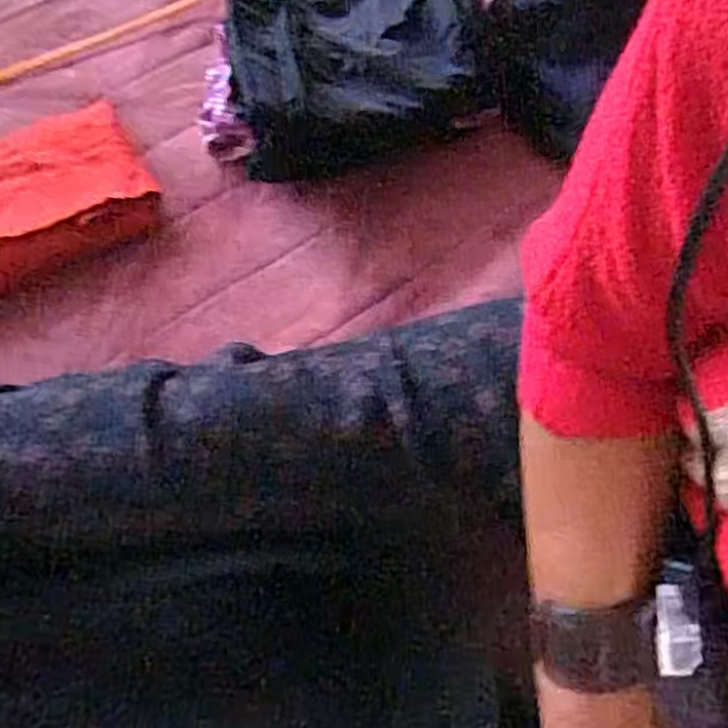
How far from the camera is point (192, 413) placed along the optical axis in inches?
21.49

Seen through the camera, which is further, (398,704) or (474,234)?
(474,234)

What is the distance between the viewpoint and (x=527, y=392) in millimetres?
380

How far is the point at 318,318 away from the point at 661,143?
48.9cm

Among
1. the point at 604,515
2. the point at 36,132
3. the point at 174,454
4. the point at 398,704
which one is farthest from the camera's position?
the point at 36,132

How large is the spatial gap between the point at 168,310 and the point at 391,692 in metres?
0.38

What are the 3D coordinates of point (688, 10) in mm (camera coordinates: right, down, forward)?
(93, -101, 213)

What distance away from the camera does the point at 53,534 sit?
56.8 centimetres

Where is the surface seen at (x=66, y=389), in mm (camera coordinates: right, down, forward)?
(-214, 16, 604)

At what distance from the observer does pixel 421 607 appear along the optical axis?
0.51 m

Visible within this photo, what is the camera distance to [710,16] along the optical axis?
0.20 m

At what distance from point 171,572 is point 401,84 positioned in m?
0.46

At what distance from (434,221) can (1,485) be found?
40.7 cm

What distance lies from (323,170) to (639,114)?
52.3 cm

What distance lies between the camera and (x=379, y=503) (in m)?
0.52

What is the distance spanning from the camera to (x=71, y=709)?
1.776 ft

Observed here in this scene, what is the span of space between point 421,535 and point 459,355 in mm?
113

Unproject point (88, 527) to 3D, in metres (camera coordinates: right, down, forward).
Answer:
(-0.181, 0.105, 0.563)

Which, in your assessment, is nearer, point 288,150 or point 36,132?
point 288,150

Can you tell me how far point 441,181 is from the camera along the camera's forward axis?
733 mm

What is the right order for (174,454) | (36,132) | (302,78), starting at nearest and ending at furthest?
1. (174,454)
2. (302,78)
3. (36,132)

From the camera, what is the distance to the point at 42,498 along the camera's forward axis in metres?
0.57

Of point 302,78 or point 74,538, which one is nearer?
point 74,538
